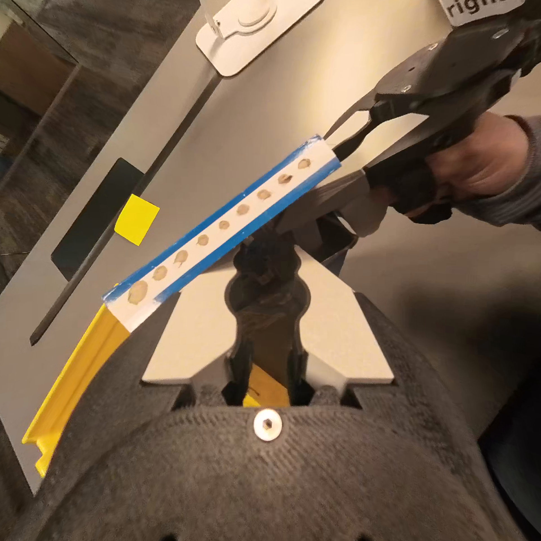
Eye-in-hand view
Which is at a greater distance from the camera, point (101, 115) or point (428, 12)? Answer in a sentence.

Comparing how far point (101, 115) and point (428, 12) are from the camera, the farther is point (101, 115).

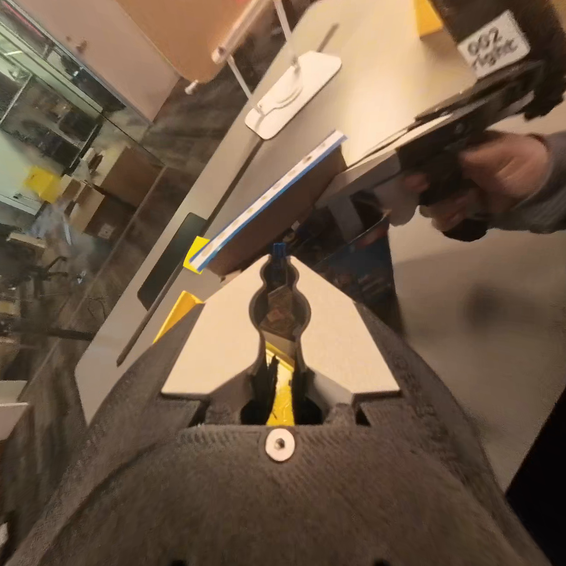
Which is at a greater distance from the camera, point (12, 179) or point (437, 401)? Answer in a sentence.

Comparing how far point (12, 179) and point (437, 401) are from the camera, the farther is point (12, 179).

